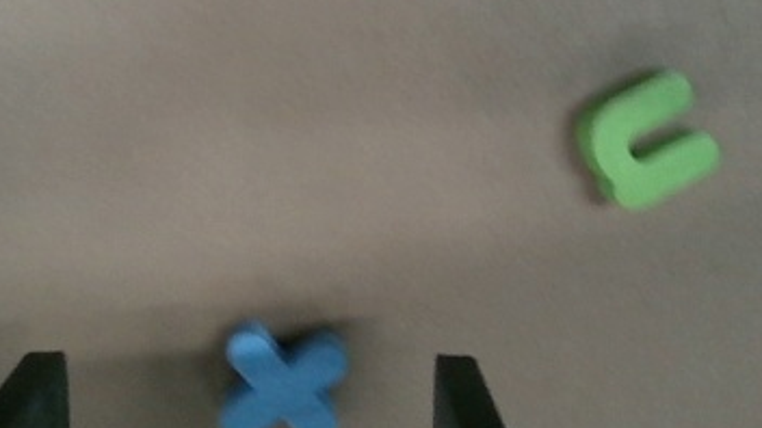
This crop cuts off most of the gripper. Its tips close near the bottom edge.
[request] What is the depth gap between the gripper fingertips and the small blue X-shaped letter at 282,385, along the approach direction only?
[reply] Looks like 0.8 cm.
